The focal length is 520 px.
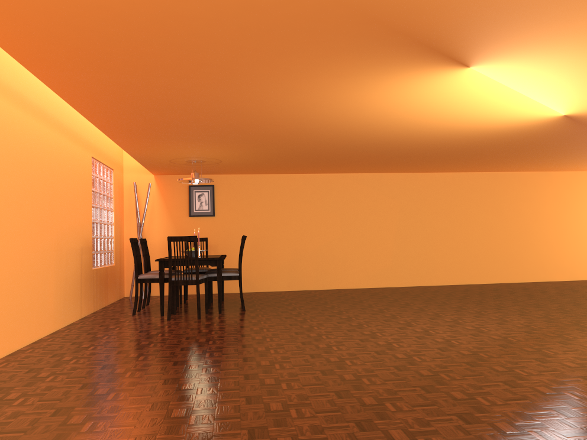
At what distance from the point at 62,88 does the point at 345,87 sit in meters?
1.78

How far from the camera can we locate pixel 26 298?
393cm

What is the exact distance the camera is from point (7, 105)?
365 centimetres

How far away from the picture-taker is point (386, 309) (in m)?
5.42

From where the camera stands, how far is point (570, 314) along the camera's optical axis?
474 centimetres

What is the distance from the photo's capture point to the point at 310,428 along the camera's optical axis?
6.66 ft

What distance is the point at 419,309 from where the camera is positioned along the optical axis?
17.6ft

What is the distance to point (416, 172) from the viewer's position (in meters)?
7.90

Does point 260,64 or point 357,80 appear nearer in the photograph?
point 260,64

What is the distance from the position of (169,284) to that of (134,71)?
2.54 m

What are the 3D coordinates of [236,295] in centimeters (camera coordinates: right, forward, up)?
(-77, 720, -103)

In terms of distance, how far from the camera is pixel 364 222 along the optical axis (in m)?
7.82

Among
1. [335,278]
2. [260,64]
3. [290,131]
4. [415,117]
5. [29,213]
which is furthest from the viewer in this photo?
[335,278]

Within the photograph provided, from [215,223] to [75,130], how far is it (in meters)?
2.74

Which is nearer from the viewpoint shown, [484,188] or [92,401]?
[92,401]

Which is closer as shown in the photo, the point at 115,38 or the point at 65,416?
the point at 65,416

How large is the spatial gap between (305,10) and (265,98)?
4.57 ft

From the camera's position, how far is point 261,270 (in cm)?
762

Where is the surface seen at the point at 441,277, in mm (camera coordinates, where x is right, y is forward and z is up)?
(2240, 7917, -863)

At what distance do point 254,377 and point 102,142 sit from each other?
442 centimetres

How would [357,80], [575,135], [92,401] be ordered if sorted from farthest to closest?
[575,135] → [357,80] → [92,401]

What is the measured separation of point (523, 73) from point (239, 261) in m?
3.37

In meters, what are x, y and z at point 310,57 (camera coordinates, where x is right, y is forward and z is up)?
(0.09, 2.83, 0.88)
